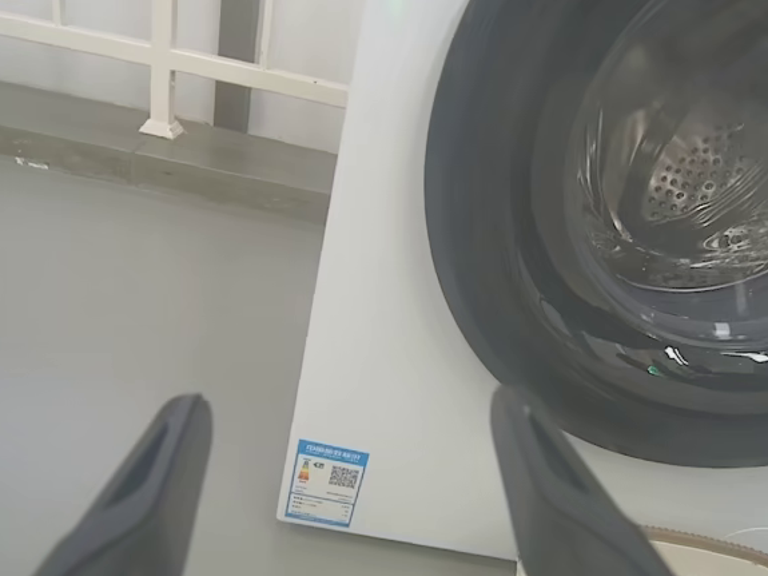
Input: I'm about to grab the slanted warning sticker. How wide is it? In cm, please. Digits only.
Output: 6.3
